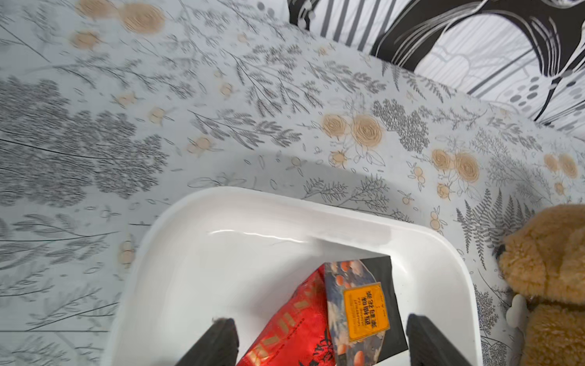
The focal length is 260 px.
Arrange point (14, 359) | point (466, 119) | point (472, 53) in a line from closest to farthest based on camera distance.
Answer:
point (14, 359) < point (472, 53) < point (466, 119)

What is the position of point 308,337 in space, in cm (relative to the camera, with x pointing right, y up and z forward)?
(1.3, -10.9, 20.0)

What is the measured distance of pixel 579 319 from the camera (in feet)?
0.74

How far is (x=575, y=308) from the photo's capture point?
0.24 meters

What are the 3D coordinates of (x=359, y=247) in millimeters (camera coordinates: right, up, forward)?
(66, -58, 251)

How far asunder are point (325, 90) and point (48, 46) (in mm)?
263

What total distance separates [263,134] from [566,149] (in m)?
0.51

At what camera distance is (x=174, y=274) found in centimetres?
21.6

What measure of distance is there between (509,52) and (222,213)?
400 mm

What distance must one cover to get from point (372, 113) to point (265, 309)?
238 millimetres

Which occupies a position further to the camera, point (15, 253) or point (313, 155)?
point (313, 155)

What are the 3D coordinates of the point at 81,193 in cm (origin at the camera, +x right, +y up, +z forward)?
(-16.4, -0.7, 22.4)

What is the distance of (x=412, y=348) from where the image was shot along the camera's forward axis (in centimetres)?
7.5

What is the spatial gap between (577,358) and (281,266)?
0.911 ft

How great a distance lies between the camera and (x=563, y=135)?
0.41 meters

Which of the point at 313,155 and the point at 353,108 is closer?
the point at 313,155

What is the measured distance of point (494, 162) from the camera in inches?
13.75

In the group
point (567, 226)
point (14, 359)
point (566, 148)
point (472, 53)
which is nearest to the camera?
point (14, 359)

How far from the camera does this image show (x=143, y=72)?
26.6cm

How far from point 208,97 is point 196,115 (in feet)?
0.08

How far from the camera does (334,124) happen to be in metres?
0.30

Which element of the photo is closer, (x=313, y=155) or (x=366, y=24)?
(x=313, y=155)

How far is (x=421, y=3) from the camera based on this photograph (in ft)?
0.94
